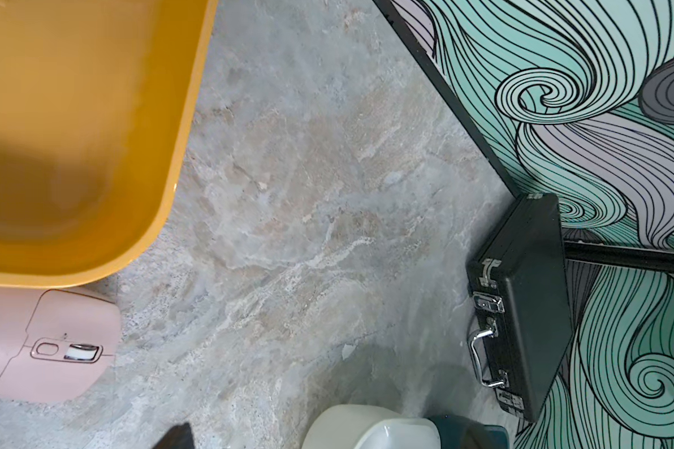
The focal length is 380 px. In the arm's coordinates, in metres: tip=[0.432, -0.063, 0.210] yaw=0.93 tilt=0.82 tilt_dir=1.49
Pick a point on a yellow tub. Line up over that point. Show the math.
Yellow tub: at (2, 9)
Where the gripper would land: (115, 292)
Gap right in the image ≈ -0.049 m
Gap up in the image ≈ 0.146 m
Image right, in the arm's axes = (cos(yaw), sin(yaw)) = (cos(0.93), sin(0.93)) = (0.598, 0.802)
Image up, in the arm's axes = (-sin(yaw), cos(yaw)) = (-0.802, 0.598)
Move = gap right × image right + gap up × image up = -0.049 × (0.598, 0.802) + 0.146 × (-0.802, 0.598) = (-0.146, 0.048) m
New position = tip + move = (0.432, -0.063) + (-0.146, 0.048) = (0.286, -0.015) m
Distance to move = √((-0.146)² + 0.048²) = 0.154 m
Lined up already (within 0.02 m)? 0.154 ≥ 0.02, so no
